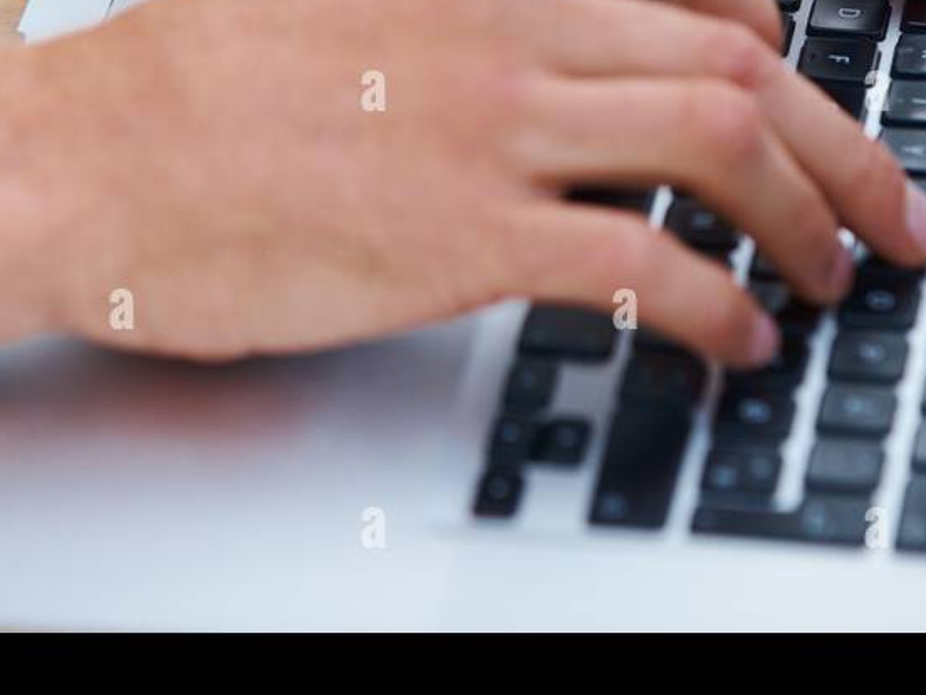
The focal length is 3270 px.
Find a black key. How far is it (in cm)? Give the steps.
Pixel: (789, 522)
Endpoints: (690, 521), (868, 522)
Size in pixels = sqrt((868 - 690)**2 + (522 - 521)**2) = 178 px
True size ~ 3.1 cm
Distance = focal length * true size / size in pixels = 3270 * 3.1 / 178 = 56.9 cm
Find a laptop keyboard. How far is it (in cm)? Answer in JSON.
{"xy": [891, 316], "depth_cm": 59.2}
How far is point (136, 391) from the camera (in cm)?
59.2
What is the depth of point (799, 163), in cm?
59.1
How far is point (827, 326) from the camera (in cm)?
59.1
